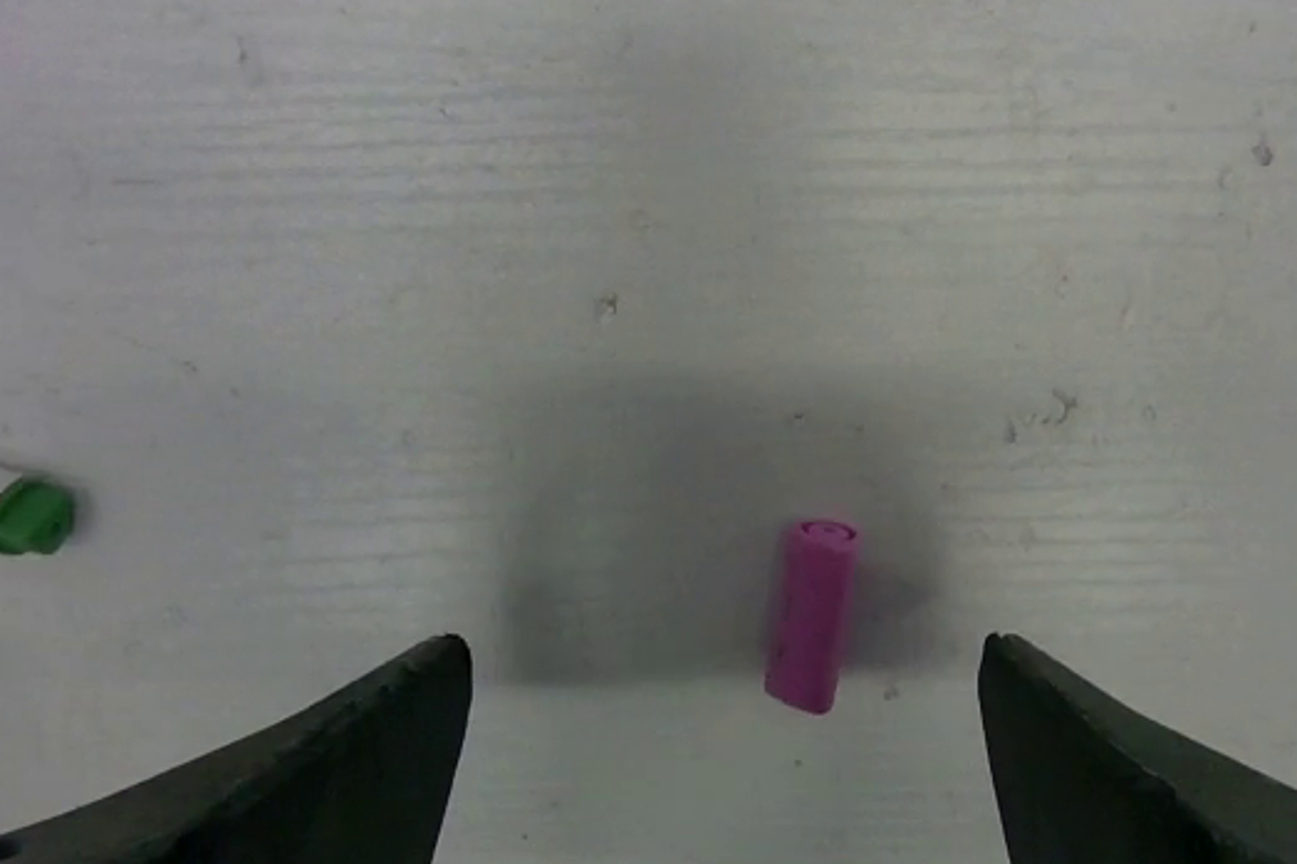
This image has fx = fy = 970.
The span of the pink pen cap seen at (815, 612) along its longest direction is 33 millimetres.
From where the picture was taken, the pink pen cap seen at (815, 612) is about 159 millimetres away.
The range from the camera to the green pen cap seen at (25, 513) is 147 millimetres.
